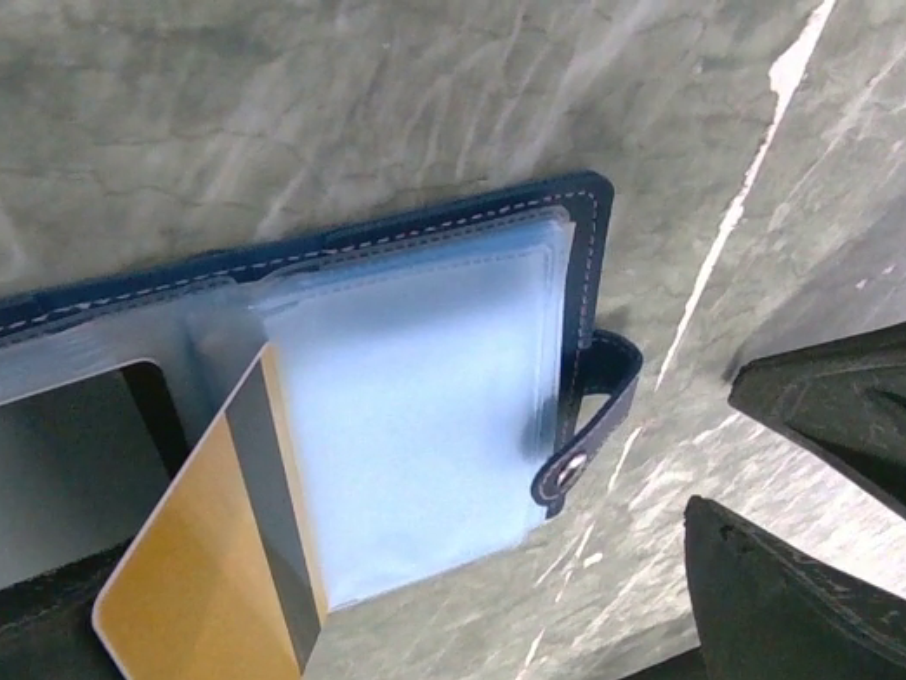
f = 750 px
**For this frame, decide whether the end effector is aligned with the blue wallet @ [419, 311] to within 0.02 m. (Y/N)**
N.

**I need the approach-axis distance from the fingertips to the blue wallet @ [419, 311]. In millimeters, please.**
Estimated 22 mm.

